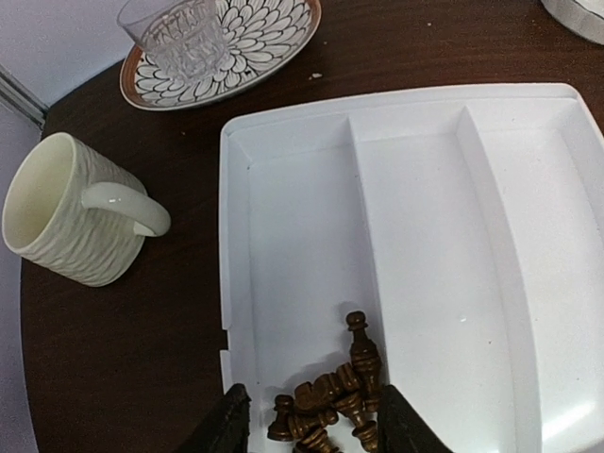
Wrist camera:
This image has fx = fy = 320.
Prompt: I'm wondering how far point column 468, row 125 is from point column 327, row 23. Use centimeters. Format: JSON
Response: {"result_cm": 19.4}

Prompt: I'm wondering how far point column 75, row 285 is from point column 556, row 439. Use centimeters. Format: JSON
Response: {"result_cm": 38.9}

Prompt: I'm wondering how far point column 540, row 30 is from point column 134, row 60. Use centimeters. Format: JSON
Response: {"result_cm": 45.0}

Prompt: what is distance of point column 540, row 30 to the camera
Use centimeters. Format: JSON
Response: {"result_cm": 24.3}

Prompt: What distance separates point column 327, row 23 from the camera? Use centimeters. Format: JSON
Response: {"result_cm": 27.9}

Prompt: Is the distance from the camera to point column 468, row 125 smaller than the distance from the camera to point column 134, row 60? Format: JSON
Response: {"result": true}

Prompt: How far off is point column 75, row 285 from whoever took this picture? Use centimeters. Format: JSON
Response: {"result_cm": 22.7}

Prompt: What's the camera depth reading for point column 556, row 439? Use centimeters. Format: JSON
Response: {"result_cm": 13.4}

